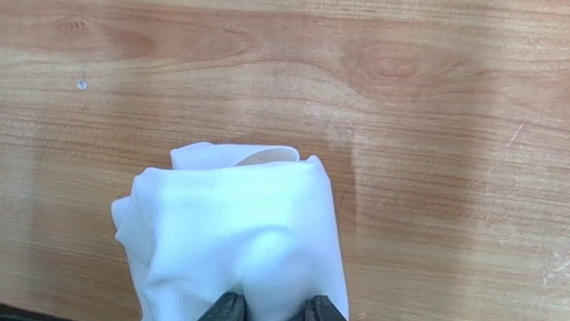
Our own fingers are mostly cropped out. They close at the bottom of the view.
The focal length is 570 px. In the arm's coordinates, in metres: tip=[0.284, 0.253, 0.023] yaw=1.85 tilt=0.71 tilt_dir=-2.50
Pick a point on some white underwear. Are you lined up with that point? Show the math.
White underwear: at (238, 226)
Where the gripper would land if it went straight down: (269, 309)
Offset right in the image ≈ -0.004 m
Offset up in the image ≈ 0.024 m
Image right, in the arm's axes = (cos(yaw), sin(yaw)) = (cos(1.85), sin(1.85)) = (-0.276, 0.961)
Image up, in the arm's axes = (-sin(yaw), cos(yaw)) = (-0.961, -0.276)
Move = offset right * image right + offset up * image up = -0.004 * (-0.276, 0.961) + 0.024 * (-0.961, -0.276) = (-0.022, -0.010) m
Goal = tip + move = (0.284, 0.253) + (-0.022, -0.010) = (0.262, 0.243) m
Distance to move = sqrt((-0.022)^2 + (-0.010)^2) = 0.024 m
Lined up (within 0.02 m)? 0.024 >= 0.02, so no
